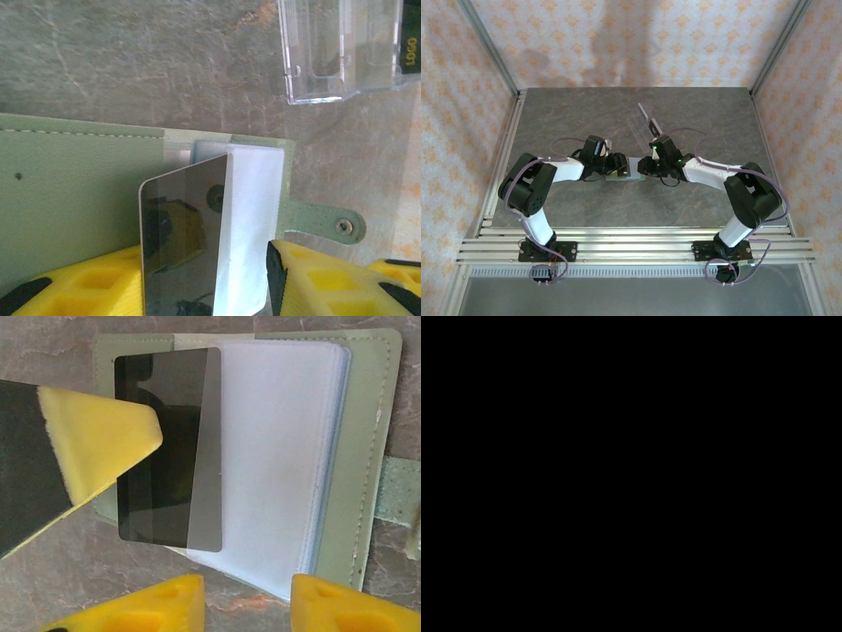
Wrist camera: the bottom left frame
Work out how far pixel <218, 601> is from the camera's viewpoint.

It's 16.9 cm away.

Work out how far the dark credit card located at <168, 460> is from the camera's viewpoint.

It's 16.7 cm away.

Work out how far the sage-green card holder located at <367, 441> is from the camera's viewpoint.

It's 12.0 cm away.

